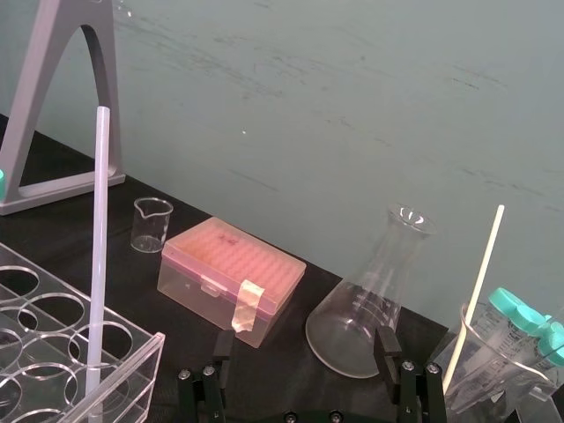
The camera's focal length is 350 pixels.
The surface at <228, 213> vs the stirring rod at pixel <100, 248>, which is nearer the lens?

The stirring rod at pixel <100, 248>.

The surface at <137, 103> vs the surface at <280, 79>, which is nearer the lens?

The surface at <280, 79>.

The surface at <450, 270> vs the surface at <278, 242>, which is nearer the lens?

The surface at <450, 270>.

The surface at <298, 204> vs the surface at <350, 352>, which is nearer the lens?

The surface at <350, 352>.

